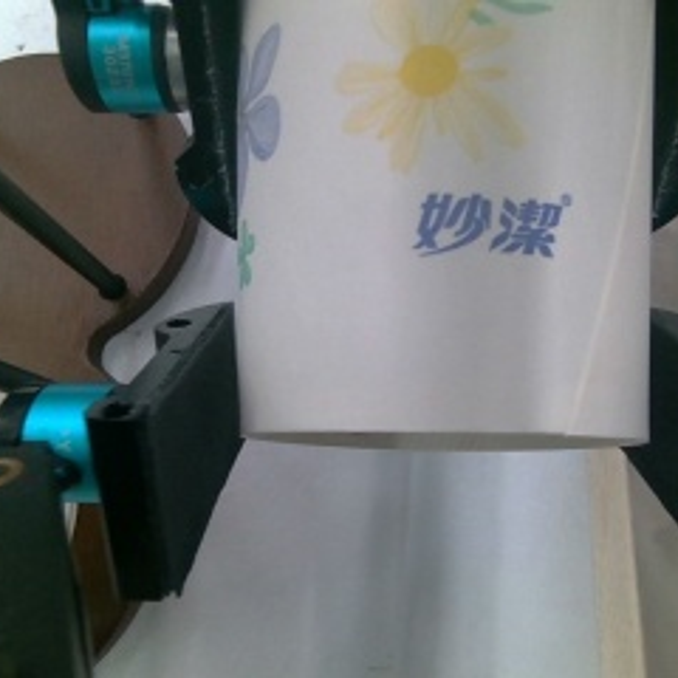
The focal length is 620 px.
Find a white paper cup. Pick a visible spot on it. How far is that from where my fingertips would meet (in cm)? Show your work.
Where the fingertips would meet: pixel (428, 379), depth ≈ 11.4 cm
White paper cup: pixel (444, 117), depth ≈ 6.3 cm
Ahead = object depth − fingertip depth = 6.3 − 11.4 = -5.1 cm
Right of the fingertips ≈ -0.2 cm
Down from the fingertips ≈ -3.0 cm
Total distance = √(ahead² + right² + down²) = √((-5.1)² + (-0.2)² + (-3.0)²) = 5.9 cm
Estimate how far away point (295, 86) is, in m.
0.069
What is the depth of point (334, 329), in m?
0.067
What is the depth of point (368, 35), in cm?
6.4
